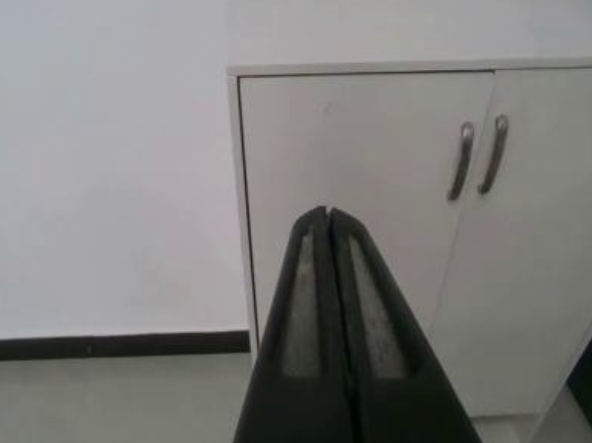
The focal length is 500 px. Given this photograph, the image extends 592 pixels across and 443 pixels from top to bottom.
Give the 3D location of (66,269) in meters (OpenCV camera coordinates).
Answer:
(-0.451, 0.095, 0.972)

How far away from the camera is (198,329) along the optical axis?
109.8cm

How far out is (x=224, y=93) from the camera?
2.500 feet

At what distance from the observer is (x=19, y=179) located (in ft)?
2.774

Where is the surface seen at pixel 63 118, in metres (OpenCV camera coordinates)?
(-0.364, -0.161, 0.787)

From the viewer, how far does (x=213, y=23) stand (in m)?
0.720

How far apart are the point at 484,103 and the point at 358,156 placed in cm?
13.2

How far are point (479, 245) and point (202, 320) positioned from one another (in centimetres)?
65.8

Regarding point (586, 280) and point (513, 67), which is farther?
point (586, 280)

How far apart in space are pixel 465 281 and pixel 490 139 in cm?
21.0

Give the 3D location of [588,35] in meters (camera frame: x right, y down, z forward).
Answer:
(0.303, -0.192, 0.534)

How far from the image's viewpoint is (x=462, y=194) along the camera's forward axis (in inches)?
22.46

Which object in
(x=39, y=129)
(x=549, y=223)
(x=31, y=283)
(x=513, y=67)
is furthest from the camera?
(x=31, y=283)

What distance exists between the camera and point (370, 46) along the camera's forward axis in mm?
503

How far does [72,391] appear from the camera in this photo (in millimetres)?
1063

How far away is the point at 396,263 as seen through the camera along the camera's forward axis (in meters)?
0.625

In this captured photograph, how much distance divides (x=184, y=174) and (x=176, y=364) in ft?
1.598

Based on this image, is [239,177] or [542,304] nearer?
[239,177]

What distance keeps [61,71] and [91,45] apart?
63mm

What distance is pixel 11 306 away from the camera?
1019 mm

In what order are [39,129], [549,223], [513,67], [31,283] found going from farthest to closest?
[31,283], [39,129], [549,223], [513,67]

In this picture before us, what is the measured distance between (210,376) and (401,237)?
2.198 feet

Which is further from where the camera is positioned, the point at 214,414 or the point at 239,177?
the point at 214,414
